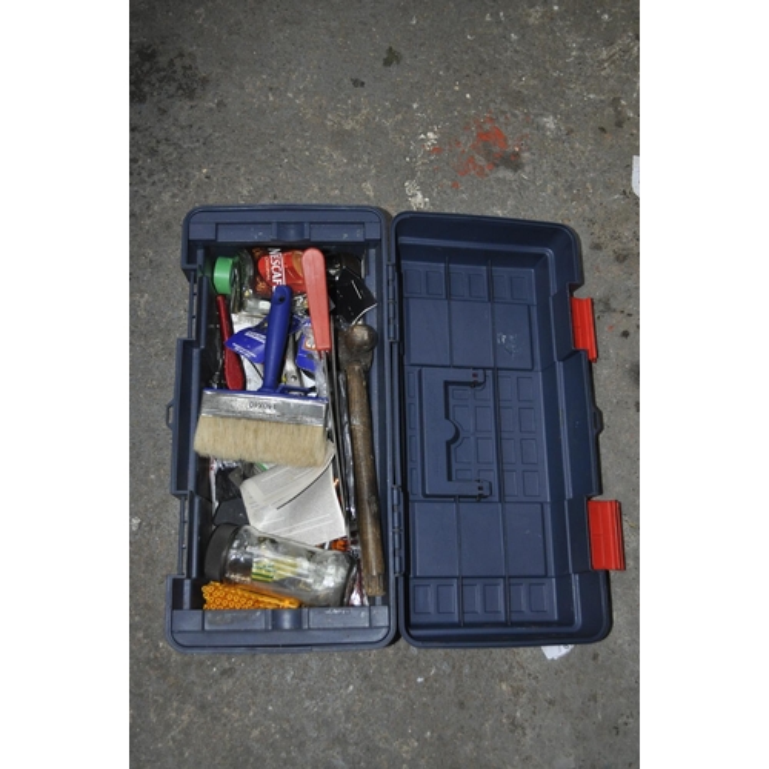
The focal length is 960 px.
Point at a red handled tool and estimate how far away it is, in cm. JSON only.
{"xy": [229, 354], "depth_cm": 111.0}
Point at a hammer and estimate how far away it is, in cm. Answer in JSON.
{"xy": [363, 452], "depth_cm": 107.4}
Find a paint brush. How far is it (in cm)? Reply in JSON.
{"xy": [265, 409], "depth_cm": 104.2}
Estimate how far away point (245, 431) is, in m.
1.040
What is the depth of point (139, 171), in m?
1.226
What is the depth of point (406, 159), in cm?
126.4
